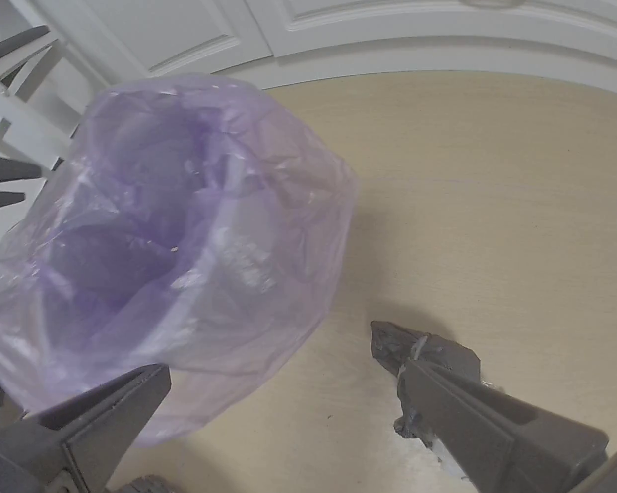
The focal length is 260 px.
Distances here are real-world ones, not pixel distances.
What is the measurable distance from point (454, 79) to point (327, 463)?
24.61 inches

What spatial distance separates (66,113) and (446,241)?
138.3 centimetres

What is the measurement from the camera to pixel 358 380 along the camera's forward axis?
10.95 inches

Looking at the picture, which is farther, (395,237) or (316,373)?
(395,237)

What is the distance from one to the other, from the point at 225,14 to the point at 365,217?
44.9 cm

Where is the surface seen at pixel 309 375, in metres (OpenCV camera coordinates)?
(0.004, 0.158, 0.296)

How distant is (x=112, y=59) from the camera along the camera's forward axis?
17.38 inches

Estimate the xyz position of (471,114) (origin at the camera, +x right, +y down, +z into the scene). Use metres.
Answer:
(0.272, -0.211, 0.356)

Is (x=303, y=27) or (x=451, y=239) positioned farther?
(x=303, y=27)

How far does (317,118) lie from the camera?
17.80 inches

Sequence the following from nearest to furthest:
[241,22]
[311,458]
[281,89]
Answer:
1. [311,458]
2. [241,22]
3. [281,89]

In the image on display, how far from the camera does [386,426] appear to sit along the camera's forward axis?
0.250 metres

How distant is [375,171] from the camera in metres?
0.373

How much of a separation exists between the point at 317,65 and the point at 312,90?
54 mm

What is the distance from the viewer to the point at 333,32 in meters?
0.372

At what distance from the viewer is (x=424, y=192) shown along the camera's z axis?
0.337 meters

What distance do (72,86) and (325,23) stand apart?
0.799 meters

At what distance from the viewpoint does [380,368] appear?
10.88 inches

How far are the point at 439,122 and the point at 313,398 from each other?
44.0 centimetres

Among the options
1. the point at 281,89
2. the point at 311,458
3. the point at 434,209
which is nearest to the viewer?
the point at 311,458

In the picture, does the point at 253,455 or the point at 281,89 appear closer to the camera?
the point at 253,455

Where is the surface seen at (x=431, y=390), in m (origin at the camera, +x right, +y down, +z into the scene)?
(0.043, 0.049, 0.079)

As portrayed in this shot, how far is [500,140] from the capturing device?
326 mm
